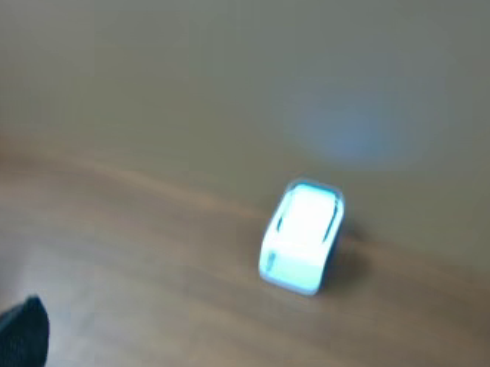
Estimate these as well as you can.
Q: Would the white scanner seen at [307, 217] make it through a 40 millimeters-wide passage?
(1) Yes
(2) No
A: (2)
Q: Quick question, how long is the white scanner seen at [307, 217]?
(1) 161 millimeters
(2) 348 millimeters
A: (1)
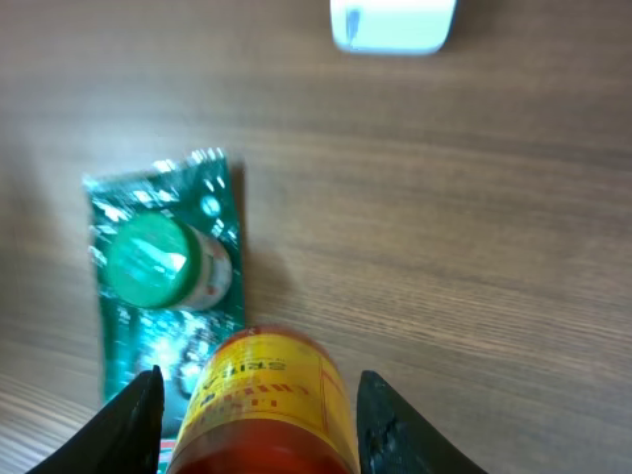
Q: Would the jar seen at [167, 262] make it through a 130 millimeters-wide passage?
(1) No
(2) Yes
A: (2)
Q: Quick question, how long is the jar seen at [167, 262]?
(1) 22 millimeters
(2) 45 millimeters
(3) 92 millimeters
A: (3)
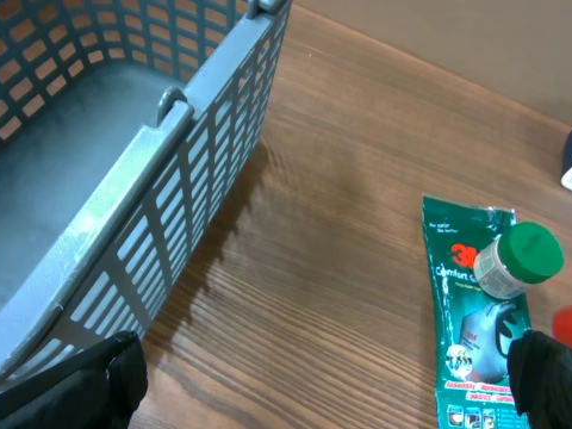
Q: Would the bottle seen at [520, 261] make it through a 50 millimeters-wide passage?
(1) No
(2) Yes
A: (1)
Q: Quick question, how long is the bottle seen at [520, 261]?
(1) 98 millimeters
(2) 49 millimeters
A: (1)
